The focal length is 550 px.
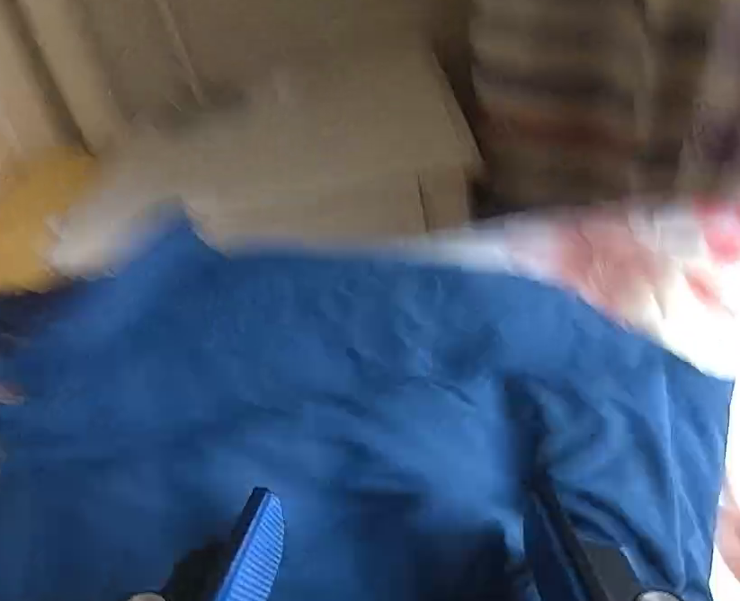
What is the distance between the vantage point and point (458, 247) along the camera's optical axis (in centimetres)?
25.1

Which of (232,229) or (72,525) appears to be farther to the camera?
(232,229)

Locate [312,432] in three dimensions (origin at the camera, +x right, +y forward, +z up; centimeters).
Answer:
(-1.7, 15.6, -3.8)

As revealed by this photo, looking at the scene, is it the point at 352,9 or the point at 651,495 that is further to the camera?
the point at 352,9

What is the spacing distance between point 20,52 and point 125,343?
0.899 metres

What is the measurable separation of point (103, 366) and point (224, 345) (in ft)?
0.176

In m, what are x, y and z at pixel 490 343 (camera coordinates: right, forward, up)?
(0.038, 0.171, -0.013)

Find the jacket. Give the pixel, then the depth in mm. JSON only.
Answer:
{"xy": [225, 420], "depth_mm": 169}

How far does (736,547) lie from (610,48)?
52.0 cm

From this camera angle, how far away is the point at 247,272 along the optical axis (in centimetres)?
23.2

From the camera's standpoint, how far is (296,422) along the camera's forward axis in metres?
0.160

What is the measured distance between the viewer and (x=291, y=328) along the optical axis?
197mm

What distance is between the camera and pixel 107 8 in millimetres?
772

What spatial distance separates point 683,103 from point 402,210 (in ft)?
1.080

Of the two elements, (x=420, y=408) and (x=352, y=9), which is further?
(x=352, y=9)

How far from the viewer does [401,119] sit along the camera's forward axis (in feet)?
2.197

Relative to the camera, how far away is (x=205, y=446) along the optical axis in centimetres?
16.3

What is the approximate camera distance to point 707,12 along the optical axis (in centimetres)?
31.2
